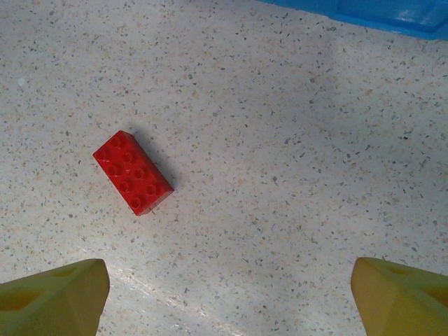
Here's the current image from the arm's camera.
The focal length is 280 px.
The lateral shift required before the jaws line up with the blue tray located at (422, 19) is 12.3 cm to the right.
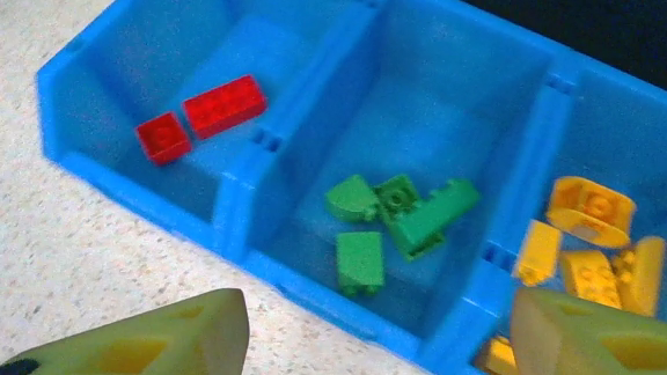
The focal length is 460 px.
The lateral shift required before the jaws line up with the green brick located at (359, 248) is 1.2 cm to the left.
